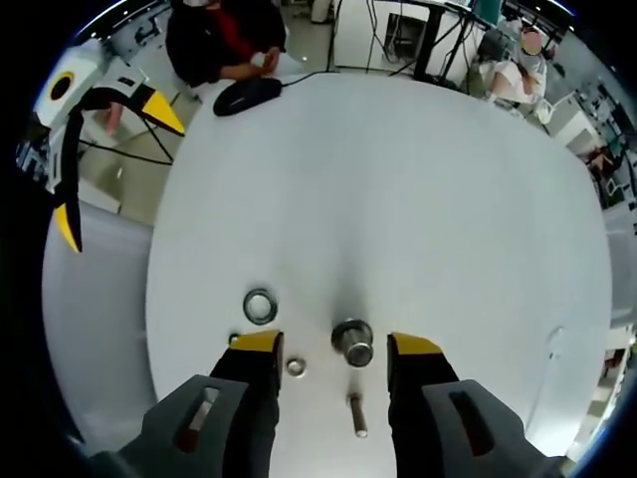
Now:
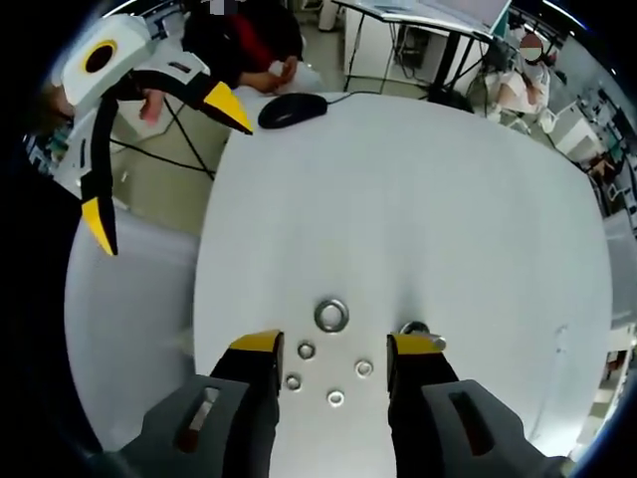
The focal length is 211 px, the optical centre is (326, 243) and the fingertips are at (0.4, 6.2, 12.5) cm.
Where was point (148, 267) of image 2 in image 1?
[109, 256]
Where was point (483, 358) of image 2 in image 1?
[473, 356]
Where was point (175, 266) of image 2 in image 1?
[134, 255]
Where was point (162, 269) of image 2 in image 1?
[123, 259]
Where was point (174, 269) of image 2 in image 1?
[133, 258]
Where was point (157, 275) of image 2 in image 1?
[118, 264]
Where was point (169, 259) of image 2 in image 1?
[129, 249]
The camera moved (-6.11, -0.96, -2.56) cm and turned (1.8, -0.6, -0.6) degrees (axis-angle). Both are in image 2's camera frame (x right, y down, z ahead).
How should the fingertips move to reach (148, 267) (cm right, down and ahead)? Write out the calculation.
In image 1: (109, 256)
Lens distortion: too large to triangulate
Estimated depth ≈ 18.7 cm
Right of the camera ≈ -21.4 cm
Down from the camera ≈ 2.8 cm
Offset = (right, down, depth) - fingertips = (-21.4, 2.8, 18.7) - (0.4, 6.2, 12.5) = (-21.8, -3.4, 6.2) cm
Between the fingers? no
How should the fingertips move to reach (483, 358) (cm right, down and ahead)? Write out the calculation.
In image 1: (473, 356)
Lens distortion: too large to triangulate
Estimated depth ≈ 18.2 cm
Right of the camera ≈ 19.8 cm
Down from the camera ≈ 14.4 cm
Offset = (right, down, depth) - fingertips = (19.8, 14.4, 18.2) - (0.4, 6.2, 12.5) = (19.4, 8.2, 5.7) cm
Between the fingers? no
